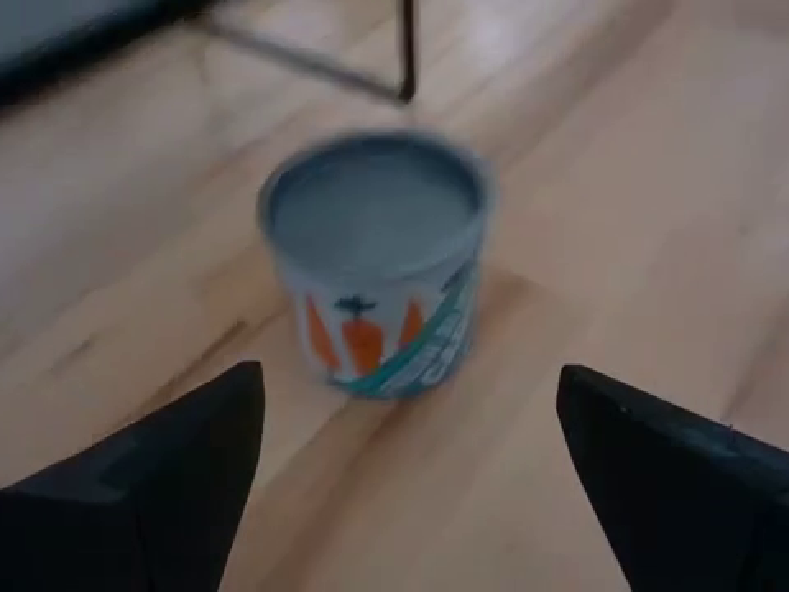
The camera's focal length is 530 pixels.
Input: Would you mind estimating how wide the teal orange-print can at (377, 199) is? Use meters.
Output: 0.053m.
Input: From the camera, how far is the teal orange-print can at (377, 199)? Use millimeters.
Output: 149mm.
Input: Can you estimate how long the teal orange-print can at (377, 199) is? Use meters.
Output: 0.080m.
